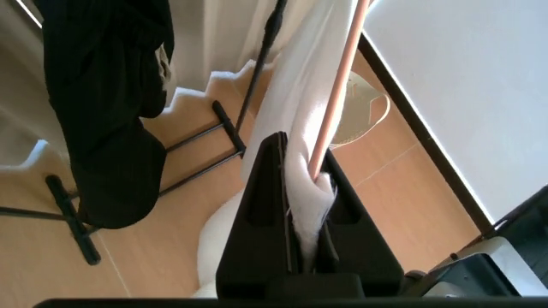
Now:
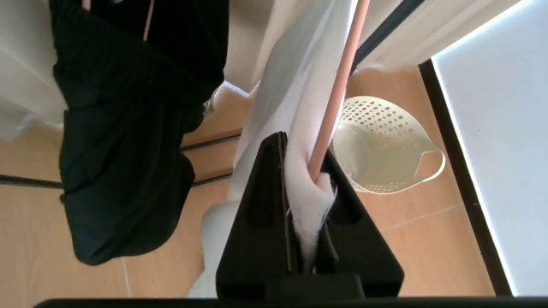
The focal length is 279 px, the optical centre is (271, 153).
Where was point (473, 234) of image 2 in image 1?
[435, 166]
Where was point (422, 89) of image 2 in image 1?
[358, 53]
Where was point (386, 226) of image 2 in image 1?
[360, 179]
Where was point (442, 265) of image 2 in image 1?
[417, 200]
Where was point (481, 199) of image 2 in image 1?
[432, 132]
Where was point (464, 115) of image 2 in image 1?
[398, 64]
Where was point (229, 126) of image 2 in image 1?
[192, 125]
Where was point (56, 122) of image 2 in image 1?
[18, 163]
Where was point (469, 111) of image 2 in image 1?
[401, 60]
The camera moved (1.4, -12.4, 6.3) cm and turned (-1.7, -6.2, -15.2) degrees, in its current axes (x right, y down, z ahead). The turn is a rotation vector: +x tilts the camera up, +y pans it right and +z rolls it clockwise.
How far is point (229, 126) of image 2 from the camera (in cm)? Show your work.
In image 1: (192, 125)
Lens distortion: small
Corrected for the turn = (192, 125) rotated by (1.7, 6.2, 15.2) degrees = (234, 102)
Disparity in y = 102 − 126 = -24 px
Pixels from centre = 102 − 153 = -51 px
Depth = (focal length × move down − pixels from centre × move ahead) ÷ disparity = (279 × (-12.4) − (-51) × 6.3) ÷ (-24) = (-3459.6 − (-321.3)) ÷ (-24) = -3138.3 ÷ (-24) = 130.8 cm
